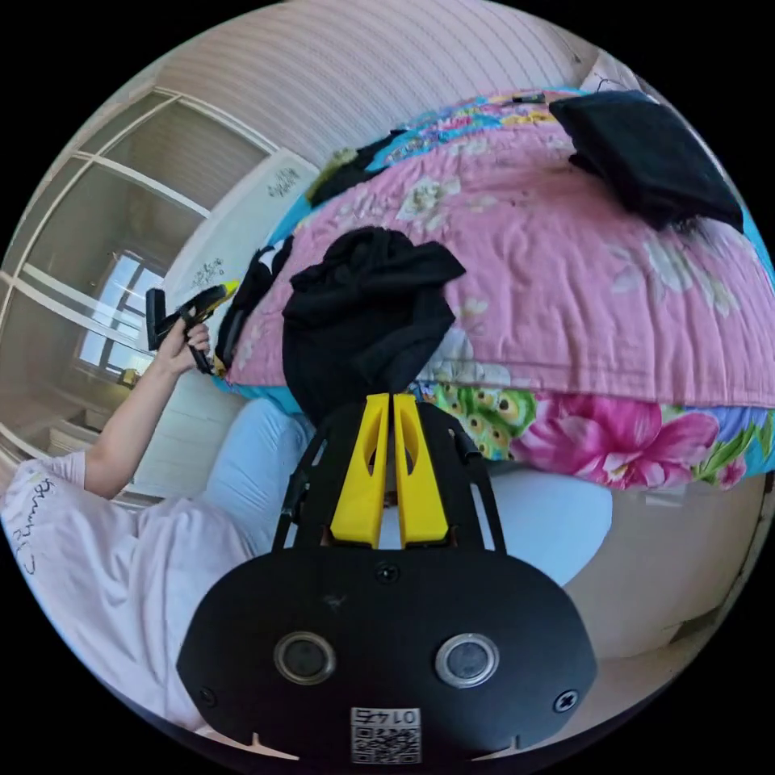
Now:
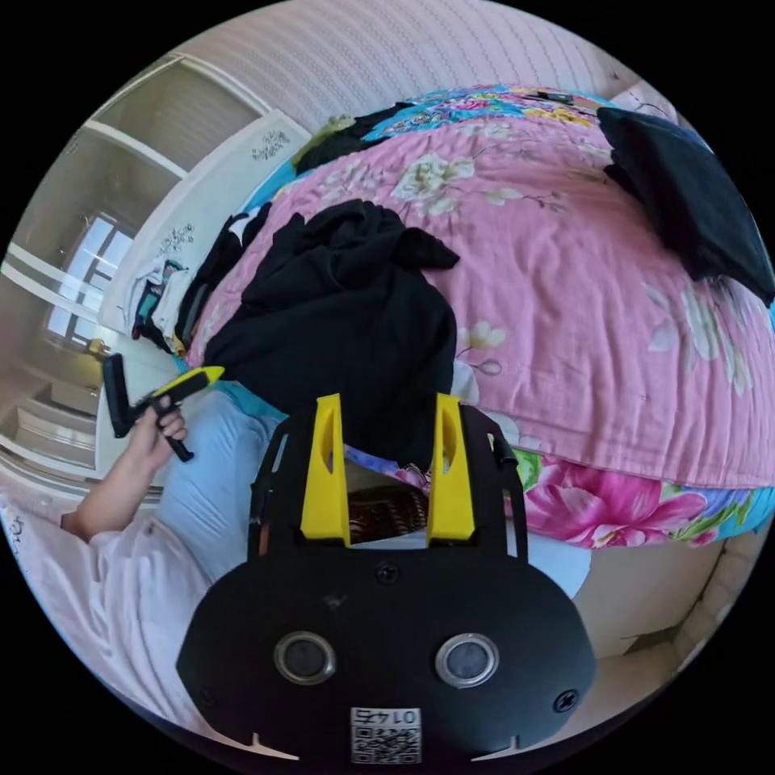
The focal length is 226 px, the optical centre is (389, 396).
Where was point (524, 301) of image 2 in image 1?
[501, 278]
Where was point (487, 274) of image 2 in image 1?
[472, 265]
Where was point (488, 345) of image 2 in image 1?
[476, 313]
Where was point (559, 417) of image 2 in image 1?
[540, 356]
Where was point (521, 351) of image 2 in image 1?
[502, 313]
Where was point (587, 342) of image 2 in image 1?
[554, 297]
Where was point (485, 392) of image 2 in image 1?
[477, 347]
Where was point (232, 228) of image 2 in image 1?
[261, 259]
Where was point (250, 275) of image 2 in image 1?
[284, 299]
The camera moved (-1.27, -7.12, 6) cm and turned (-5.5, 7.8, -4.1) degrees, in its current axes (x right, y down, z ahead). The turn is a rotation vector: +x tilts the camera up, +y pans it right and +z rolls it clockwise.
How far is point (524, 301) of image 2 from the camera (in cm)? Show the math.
Same point in image 1: (501, 278)
Lens distortion: too large to triangulate
Depth by eye ≈ 19.2 cm
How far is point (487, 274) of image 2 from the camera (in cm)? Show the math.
Same point in image 1: (472, 265)
Lens distortion: too large to triangulate
Depth by eye ≈ 21.4 cm
